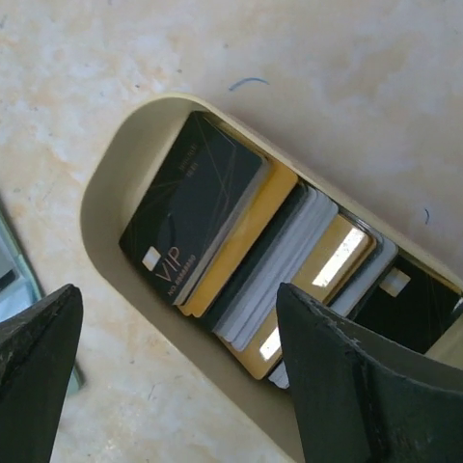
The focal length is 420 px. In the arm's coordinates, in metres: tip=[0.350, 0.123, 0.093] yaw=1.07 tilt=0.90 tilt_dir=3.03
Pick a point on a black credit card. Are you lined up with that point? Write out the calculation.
Black credit card: at (208, 171)
Where the gripper would land, going straight down: (227, 273)
Error right in the image ≈ -0.008 m
Error up in the image ≈ 0.047 m
Image right, in the arm's axes = (cos(yaw), sin(yaw)) = (cos(1.07), sin(1.07)) = (0.480, 0.877)
Image up, in the arm's axes = (-sin(yaw), cos(yaw)) = (-0.877, 0.480)
Move = error right × image right + error up × image up = -0.008 × (0.480, 0.877) + 0.047 × (-0.877, 0.480) = (-0.045, 0.016) m
Target = tip + move = (0.350, 0.123) + (-0.045, 0.016) = (0.305, 0.139) m
Distance to move = √((-0.045)² + 0.016²) = 0.048 m
Lined up (within 0.02 m)? 0.048 ≥ 0.02, so no
